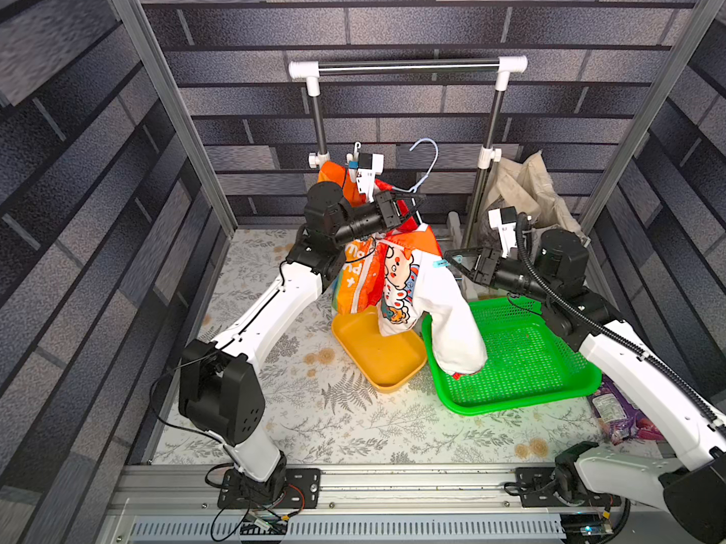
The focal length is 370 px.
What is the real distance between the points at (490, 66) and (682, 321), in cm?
71.6
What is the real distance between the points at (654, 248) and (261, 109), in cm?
107.4
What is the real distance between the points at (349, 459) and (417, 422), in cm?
16.9
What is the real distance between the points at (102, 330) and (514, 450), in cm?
88.0
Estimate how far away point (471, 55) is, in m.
0.868
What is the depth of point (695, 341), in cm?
80.6
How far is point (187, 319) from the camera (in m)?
1.007
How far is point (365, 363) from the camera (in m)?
0.943
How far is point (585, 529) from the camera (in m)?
0.716
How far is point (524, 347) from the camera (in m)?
0.958
